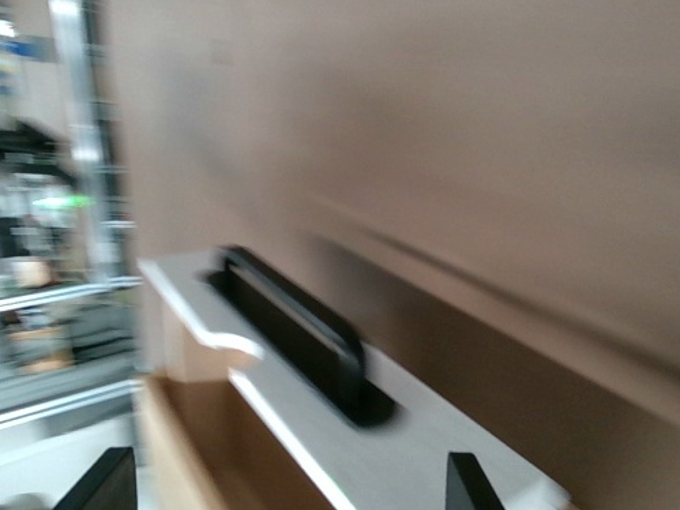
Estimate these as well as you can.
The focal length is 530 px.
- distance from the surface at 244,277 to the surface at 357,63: 0.206 metres
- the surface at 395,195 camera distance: 0.431 metres
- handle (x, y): 296,337
